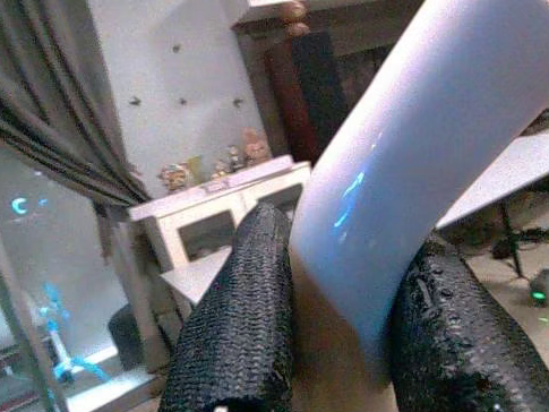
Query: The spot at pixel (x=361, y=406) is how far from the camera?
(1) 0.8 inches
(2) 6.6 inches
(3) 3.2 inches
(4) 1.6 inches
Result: (3) 3.2 inches
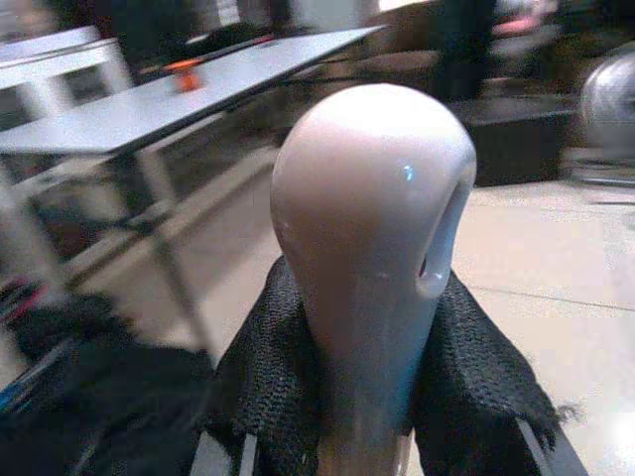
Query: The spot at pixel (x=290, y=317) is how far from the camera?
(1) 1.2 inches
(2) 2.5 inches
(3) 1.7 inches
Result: (2) 2.5 inches
